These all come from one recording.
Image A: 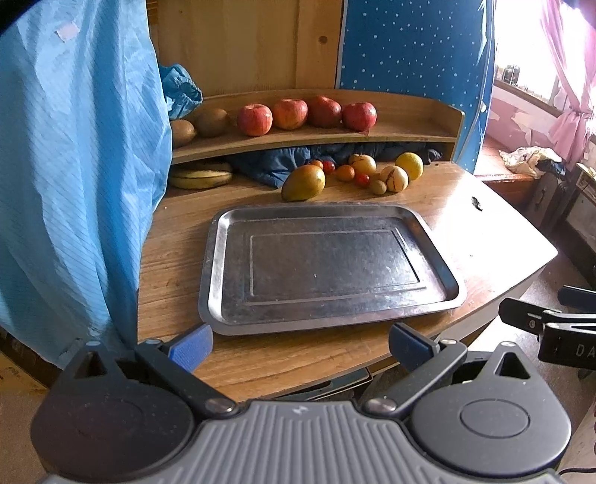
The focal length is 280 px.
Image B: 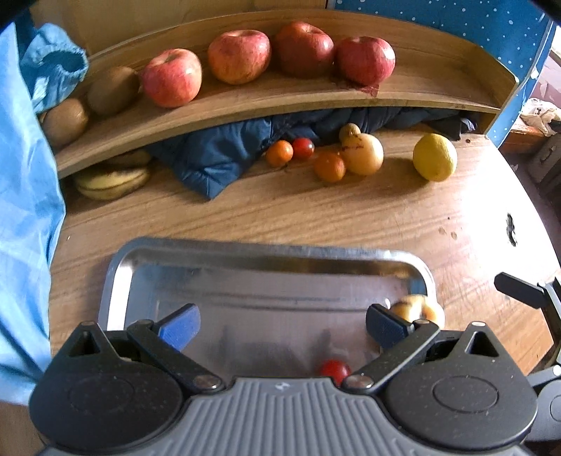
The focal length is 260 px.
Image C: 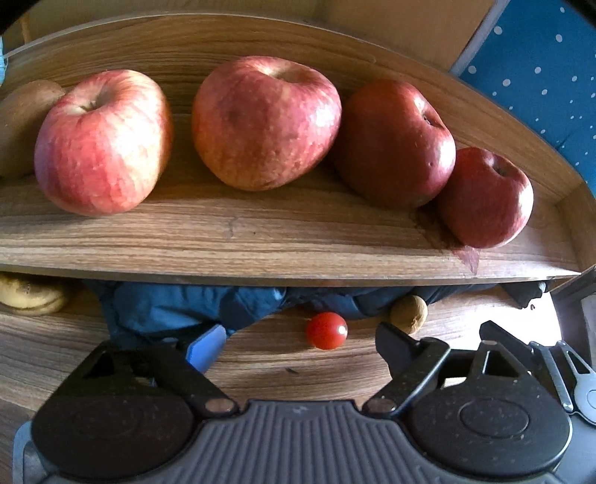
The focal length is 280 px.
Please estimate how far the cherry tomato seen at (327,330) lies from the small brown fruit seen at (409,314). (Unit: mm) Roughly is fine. 60
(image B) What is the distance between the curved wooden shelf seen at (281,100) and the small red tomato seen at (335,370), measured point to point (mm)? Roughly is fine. 243
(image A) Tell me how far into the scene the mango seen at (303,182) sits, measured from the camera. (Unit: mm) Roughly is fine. 396
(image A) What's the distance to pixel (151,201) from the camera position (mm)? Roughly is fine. 354
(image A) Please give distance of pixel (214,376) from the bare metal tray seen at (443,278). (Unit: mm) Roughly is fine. 283
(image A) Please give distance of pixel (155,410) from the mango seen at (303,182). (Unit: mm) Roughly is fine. 376
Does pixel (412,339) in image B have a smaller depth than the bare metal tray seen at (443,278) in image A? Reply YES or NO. YES
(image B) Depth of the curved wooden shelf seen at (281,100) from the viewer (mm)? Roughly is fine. 227
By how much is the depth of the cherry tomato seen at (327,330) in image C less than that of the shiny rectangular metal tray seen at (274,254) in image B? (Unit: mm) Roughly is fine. 53
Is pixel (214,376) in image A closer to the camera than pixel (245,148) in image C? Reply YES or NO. NO
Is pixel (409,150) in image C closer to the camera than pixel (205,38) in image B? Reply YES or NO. YES
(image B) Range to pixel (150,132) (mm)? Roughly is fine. 207
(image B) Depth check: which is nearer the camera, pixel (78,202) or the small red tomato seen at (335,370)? small red tomato seen at (335,370)
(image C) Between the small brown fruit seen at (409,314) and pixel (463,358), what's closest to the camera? pixel (463,358)
